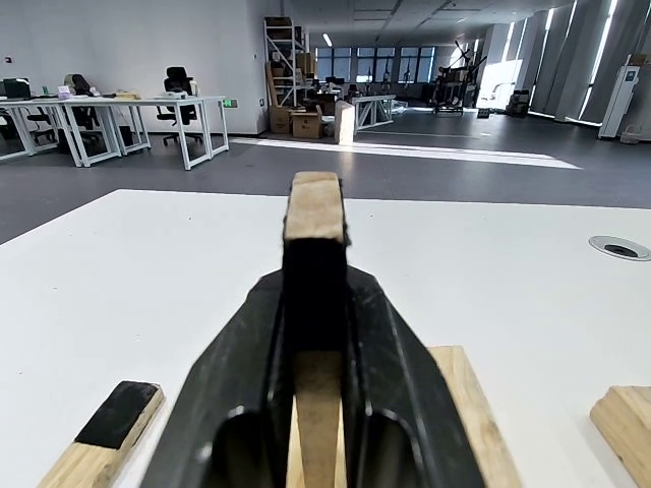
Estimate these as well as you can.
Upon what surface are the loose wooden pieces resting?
A white tabletop.

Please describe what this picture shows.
A black gripper holds a piece of wood with a black section above a white table bearing other wooden pieces, with desks, office chairs and shelving in the large room beyond.

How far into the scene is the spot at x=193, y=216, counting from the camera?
Approximately 38.3 cm.

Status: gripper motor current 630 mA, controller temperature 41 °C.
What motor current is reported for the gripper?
The reported gripper motor current is 630 mA.

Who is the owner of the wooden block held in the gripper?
The photo cannot show that.

